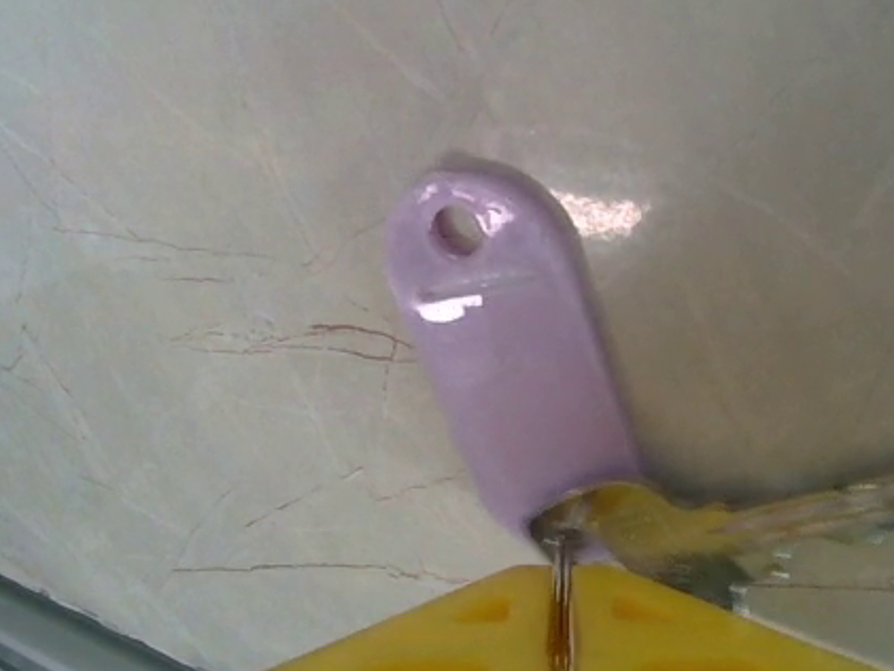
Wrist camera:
Let me know the length of the tiny lilac key. Roughly is fine. -> 4 cm
Estimate the distance from the camera to the tiny lilac key. Roughly is fine. -> 8 cm
